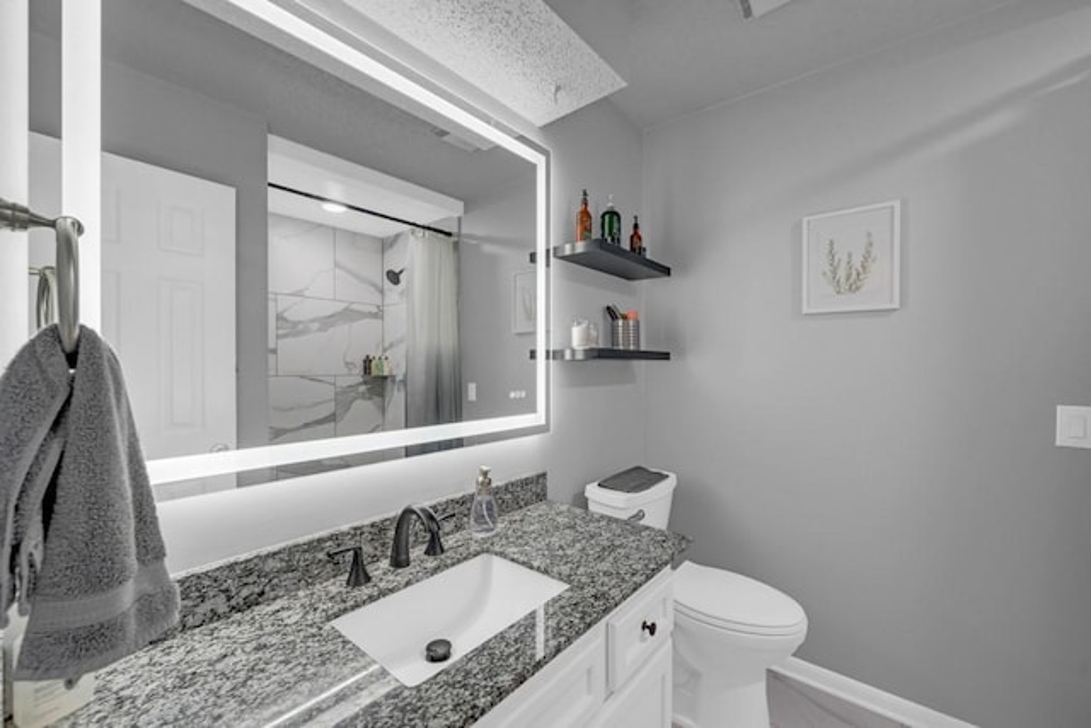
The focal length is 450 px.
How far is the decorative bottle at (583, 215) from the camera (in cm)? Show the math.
Opposite edges: (584, 189), (584, 241)
Real size ≈ 20.2 cm
Apparent size = 241 - 189 = 52 px
Depth = focal length · real size / apparent size = 450 · 20.2 / 52 = 174.8 cm
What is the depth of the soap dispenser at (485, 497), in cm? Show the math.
Opposite edges: (483, 465), (483, 537)
Real size ≈ 20.2 cm
Apparent size = 537 - 465 = 72 px
Depth = focal length · real size / apparent size = 450 · 20.2 / 72 = 126.2 cm
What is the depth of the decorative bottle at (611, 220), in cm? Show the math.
Opposite edges: (611, 194), (611, 244)
Real size ≈ 20.1 cm
Apparent size = 244 - 194 = 50 px
Depth = focal length · real size / apparent size = 450 · 20.1 / 50 = 180.9 cm
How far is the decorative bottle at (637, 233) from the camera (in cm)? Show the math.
Opposite edges: (633, 216), (641, 255)
Real size ≈ 17.8 cm
Apparent size = √((641 - 633)² + (255 - 216)²) = 40 px
Depth = focal length · real size / apparent size = 450 · 17.8 / 40 = 200.2 cm
